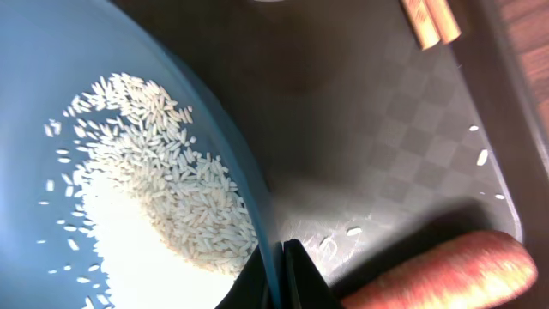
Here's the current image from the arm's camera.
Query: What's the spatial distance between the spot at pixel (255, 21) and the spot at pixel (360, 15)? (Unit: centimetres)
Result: distance from the spot at pixel (255, 21) to the spot at pixel (360, 15) is roughly 5.0 cm
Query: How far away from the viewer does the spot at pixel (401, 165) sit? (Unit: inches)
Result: From the viewpoint of this photo, the spot at pixel (401, 165) is 5.2 in away.
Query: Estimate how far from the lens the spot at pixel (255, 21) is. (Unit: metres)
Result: Measured from the camera, the spot at pixel (255, 21) is 0.134 m away.
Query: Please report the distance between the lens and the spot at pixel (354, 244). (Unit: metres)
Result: The spot at pixel (354, 244) lies at roughly 0.140 m from the camera.
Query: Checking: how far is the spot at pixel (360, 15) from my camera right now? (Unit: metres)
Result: The spot at pixel (360, 15) has a depth from the camera of 0.128 m.
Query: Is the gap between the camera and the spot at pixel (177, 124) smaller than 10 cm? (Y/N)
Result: N.
